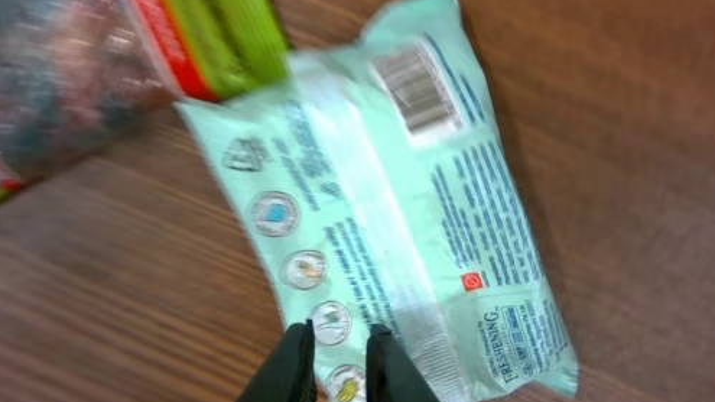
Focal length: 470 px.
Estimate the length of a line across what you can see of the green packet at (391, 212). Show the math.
Real size ≈ 11.1 cm
Edge pixels: (317, 52), (479, 401)
Size in pixels = √((479 - 317)² + (401 - 52)²) = 385 px
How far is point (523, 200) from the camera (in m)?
0.151
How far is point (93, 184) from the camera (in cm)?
16.6
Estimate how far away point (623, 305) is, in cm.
15.4
